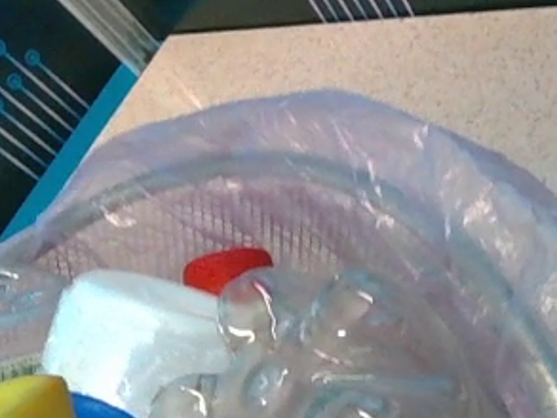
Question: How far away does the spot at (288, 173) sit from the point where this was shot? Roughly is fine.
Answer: The spot at (288, 173) sits about 20 cm away.

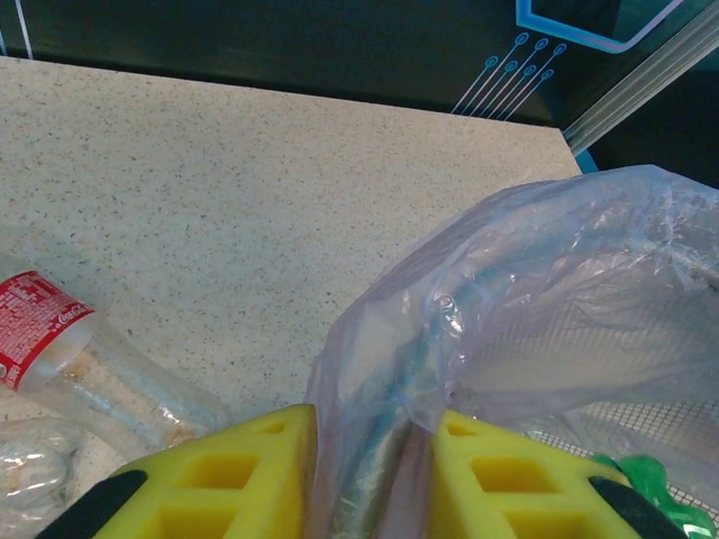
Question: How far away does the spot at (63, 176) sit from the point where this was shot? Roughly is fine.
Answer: The spot at (63, 176) sits about 36 cm away.

